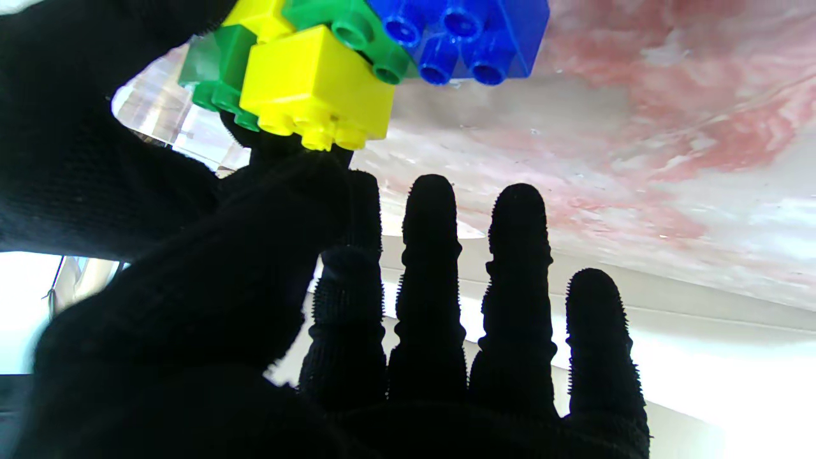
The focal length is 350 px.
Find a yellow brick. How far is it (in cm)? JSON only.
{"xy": [315, 94], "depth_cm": 9.2}
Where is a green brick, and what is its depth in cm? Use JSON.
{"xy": [213, 69], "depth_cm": 10.9}
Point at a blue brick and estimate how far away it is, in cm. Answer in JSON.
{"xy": [468, 39], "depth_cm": 7.8}
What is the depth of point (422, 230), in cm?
13.8
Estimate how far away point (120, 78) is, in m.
0.101
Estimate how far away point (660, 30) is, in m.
0.089
